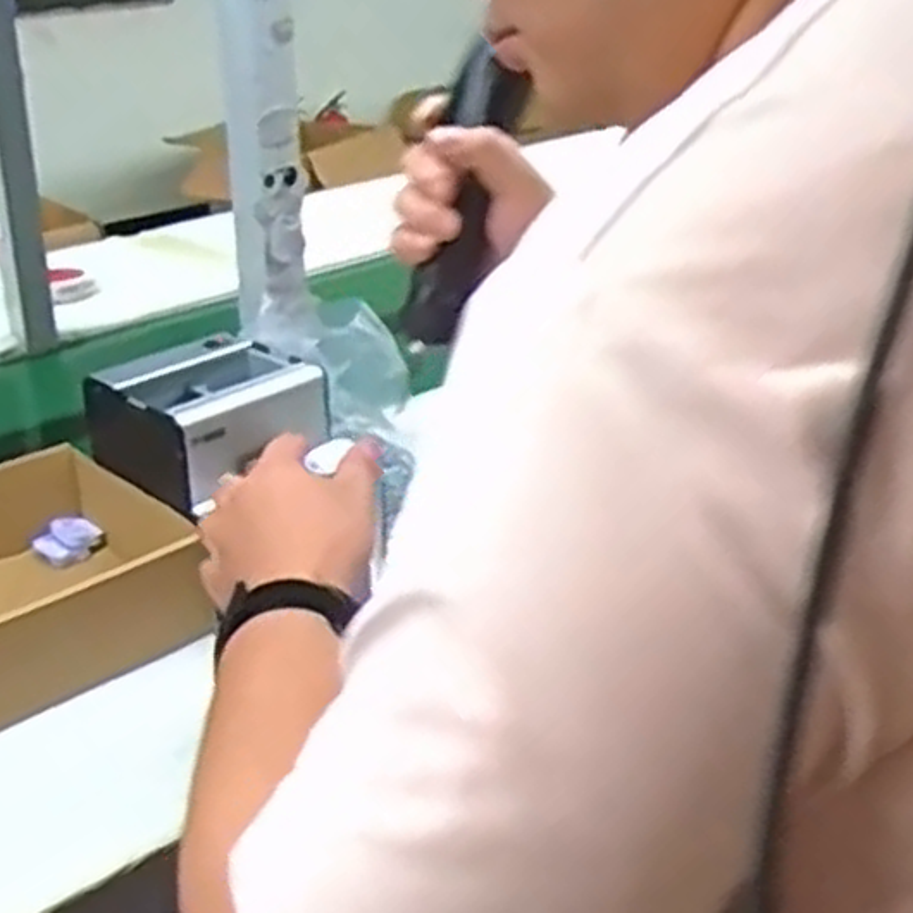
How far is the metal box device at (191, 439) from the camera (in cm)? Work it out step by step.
Edge pixels: (87, 427), (329, 427)
Physical size ~ 17.5 cm
Size in the image = 329 - 87 = 242 px
Focal length ~ 1180 px
Depth = focal length * physical size / size in the image = 1180 * 17.5 / 242 = 85.3 cm
